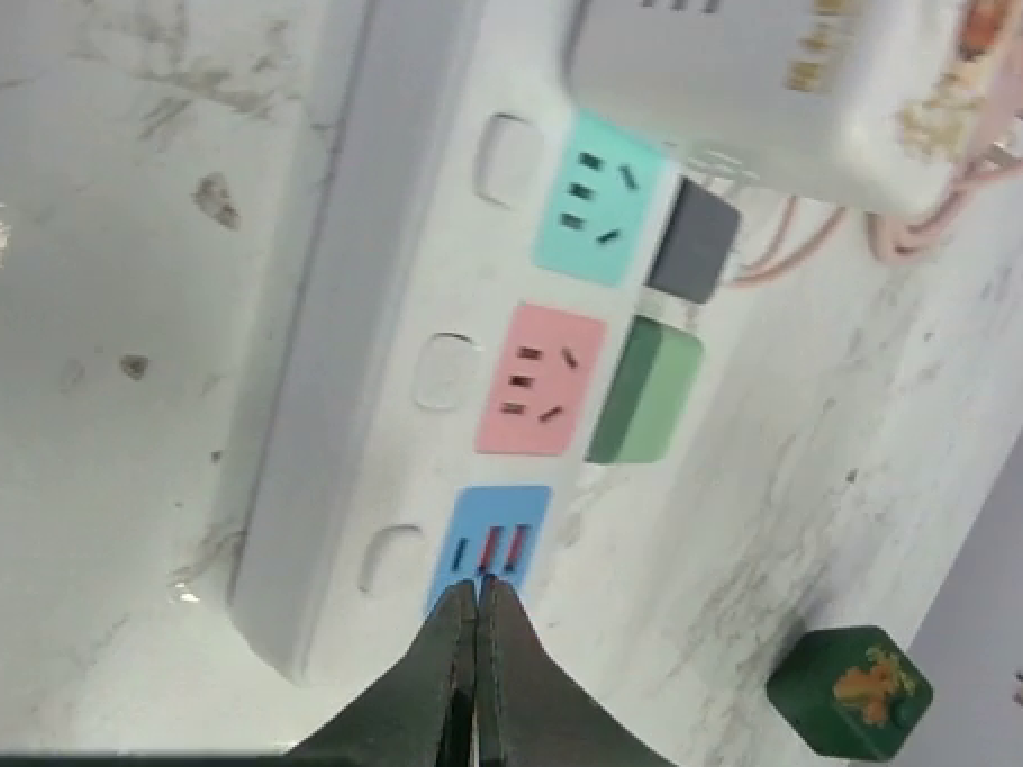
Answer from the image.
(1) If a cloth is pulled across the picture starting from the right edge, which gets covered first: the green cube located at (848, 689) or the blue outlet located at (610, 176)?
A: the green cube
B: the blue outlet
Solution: A
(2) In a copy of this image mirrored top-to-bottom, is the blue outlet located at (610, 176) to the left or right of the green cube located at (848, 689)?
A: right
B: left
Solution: B
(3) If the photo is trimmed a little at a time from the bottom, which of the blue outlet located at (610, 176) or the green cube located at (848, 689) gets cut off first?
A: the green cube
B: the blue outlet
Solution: A
